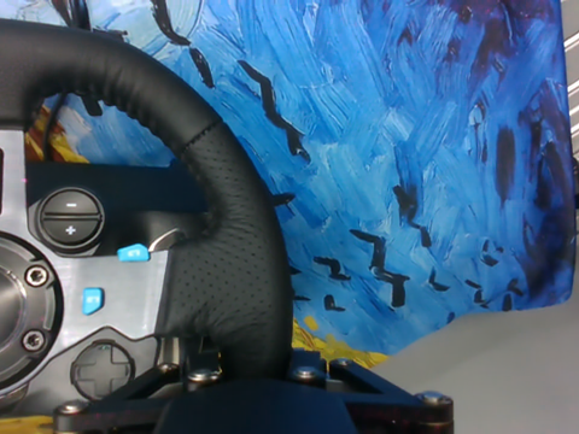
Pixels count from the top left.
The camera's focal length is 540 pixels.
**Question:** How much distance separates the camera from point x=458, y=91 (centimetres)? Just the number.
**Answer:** 41.2

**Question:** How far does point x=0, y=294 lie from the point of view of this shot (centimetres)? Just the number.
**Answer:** 23.0

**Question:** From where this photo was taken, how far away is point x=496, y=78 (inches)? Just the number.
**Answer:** 16.2

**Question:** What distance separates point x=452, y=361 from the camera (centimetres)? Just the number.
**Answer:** 71.0

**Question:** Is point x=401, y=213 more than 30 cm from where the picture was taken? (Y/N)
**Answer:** Y

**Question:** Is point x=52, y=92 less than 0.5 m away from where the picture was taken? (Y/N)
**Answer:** Y

